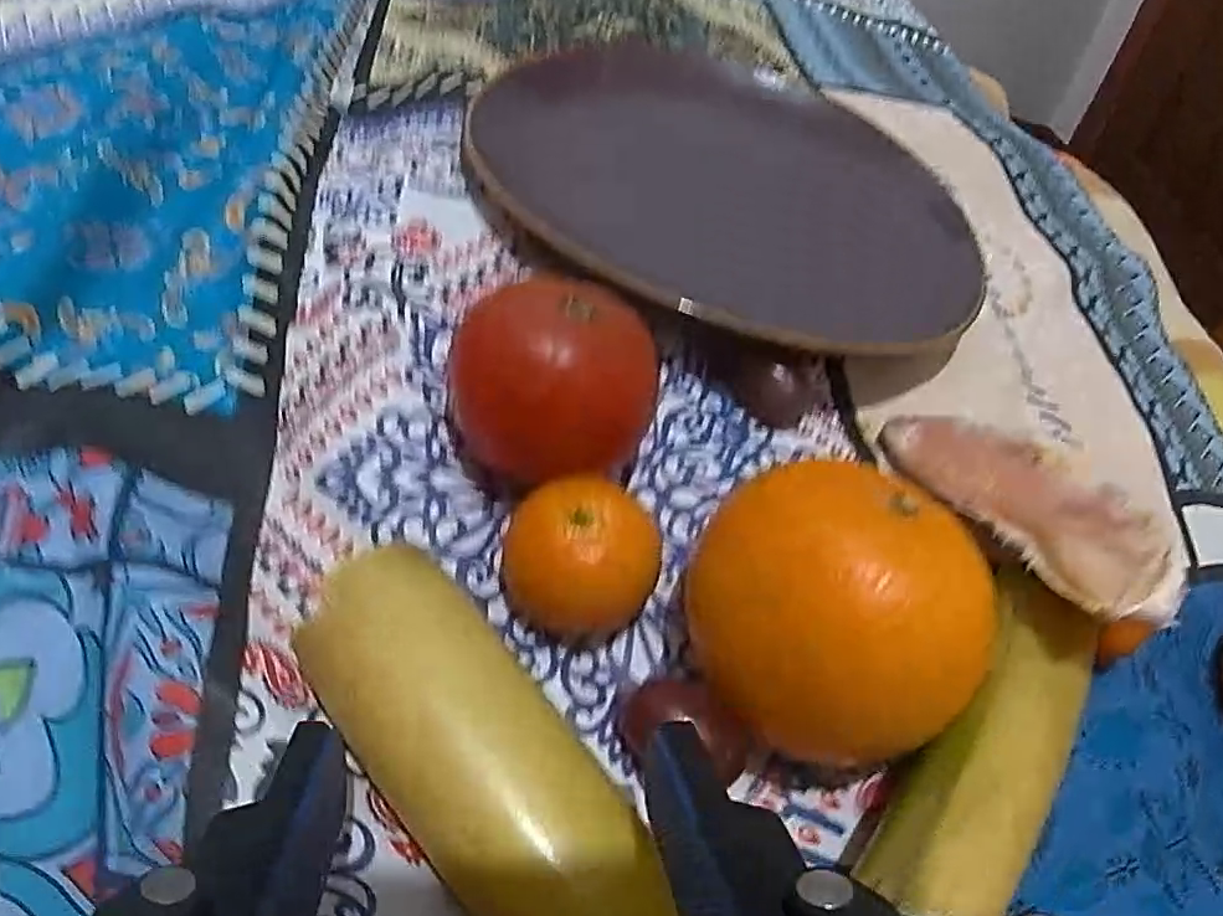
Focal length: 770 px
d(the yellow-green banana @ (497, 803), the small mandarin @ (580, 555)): 56 millimetres
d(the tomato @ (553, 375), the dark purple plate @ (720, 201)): 142 millimetres
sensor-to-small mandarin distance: 153 millimetres
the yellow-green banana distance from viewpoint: 117 millimetres
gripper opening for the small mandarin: 33 millimetres
